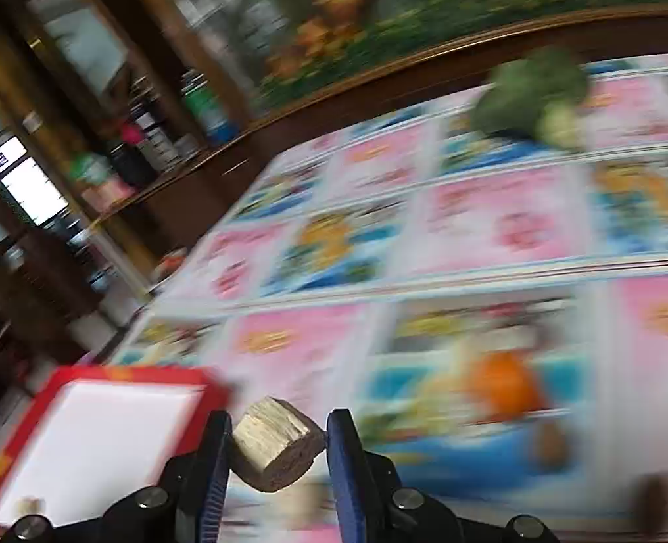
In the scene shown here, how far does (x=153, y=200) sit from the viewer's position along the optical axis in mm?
1626

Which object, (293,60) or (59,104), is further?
(59,104)

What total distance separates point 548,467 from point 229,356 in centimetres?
24.7

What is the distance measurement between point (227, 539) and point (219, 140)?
1.492 m

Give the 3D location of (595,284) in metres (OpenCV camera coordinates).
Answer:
(0.151, 0.003, 0.198)

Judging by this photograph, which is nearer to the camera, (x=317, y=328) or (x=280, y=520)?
(x=280, y=520)

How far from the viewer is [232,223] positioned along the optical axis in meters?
0.527

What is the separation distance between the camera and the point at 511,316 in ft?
0.697

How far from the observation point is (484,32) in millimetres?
984

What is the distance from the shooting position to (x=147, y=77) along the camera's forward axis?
1.369 meters

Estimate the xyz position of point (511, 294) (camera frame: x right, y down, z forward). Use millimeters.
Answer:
(106, 11, 225)

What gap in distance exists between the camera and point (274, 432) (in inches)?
4.17

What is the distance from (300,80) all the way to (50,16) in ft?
12.765

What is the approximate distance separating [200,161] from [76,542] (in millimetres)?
1543

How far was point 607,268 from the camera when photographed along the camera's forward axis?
0.201m

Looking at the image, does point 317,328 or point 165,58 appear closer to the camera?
point 317,328

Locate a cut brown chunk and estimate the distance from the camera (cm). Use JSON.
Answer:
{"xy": [276, 445], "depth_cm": 10.3}

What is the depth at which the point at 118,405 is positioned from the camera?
0.310 meters
